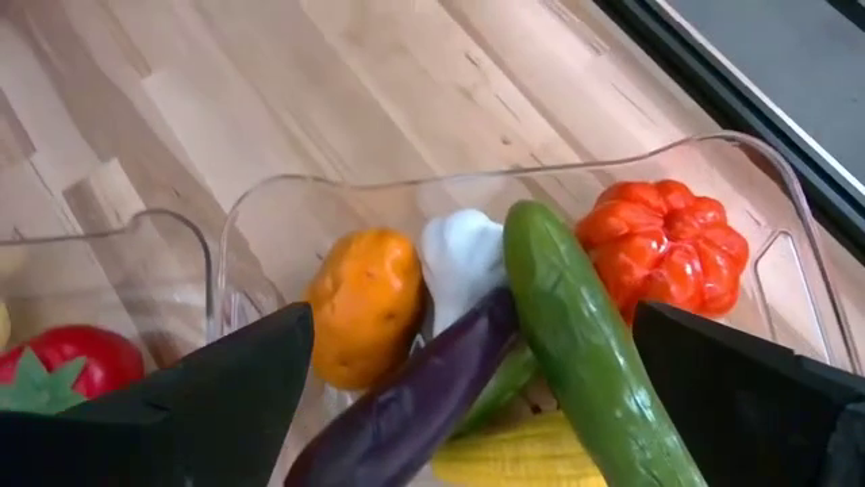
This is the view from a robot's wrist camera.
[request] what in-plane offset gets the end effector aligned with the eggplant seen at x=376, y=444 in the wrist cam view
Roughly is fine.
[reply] 4 cm to the left and 9 cm down in the end effector's frame.
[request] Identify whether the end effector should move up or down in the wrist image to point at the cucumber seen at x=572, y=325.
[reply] Camera frame says down.
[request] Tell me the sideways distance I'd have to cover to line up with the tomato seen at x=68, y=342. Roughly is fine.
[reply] Probably 21 cm to the left.
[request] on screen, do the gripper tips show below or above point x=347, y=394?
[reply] In the shot, the gripper tips are above point x=347, y=394.
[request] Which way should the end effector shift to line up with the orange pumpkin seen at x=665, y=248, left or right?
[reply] Going by the photo, right.
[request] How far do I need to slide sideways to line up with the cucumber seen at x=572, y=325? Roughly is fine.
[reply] Close to 4 cm to the right.
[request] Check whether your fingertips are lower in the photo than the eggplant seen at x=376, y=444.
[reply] No.
